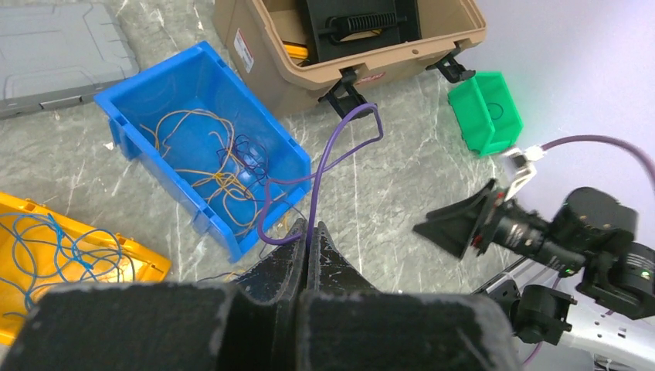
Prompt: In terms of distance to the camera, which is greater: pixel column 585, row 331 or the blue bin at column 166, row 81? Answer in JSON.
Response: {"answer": "pixel column 585, row 331"}

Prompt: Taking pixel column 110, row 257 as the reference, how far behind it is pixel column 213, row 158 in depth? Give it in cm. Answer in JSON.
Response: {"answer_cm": 9.3}

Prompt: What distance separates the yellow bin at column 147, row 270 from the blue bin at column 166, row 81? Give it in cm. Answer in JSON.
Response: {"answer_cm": 23.2}

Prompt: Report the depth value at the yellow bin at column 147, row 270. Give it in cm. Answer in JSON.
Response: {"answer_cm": 39.6}

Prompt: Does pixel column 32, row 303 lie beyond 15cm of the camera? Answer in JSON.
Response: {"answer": true}

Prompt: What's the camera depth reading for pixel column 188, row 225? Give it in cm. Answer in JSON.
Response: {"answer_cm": 46.2}

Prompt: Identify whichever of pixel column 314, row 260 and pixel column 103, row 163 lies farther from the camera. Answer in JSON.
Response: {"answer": "pixel column 103, row 163"}

